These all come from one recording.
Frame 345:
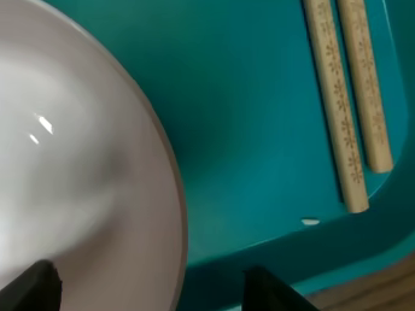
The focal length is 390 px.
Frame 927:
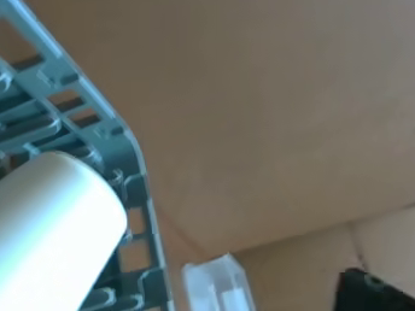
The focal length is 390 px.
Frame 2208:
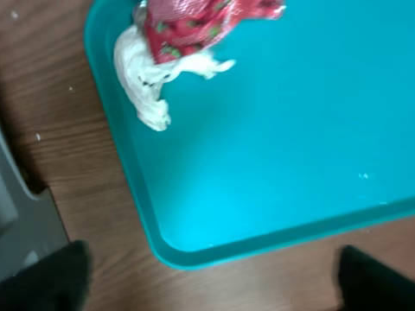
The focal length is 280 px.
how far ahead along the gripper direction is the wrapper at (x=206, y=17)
Around 0.183 m.
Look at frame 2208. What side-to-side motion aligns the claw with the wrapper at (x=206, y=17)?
Left 0.006 m.
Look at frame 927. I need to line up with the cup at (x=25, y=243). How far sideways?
Left 0.049 m.
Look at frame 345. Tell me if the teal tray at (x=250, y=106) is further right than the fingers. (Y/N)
Y.
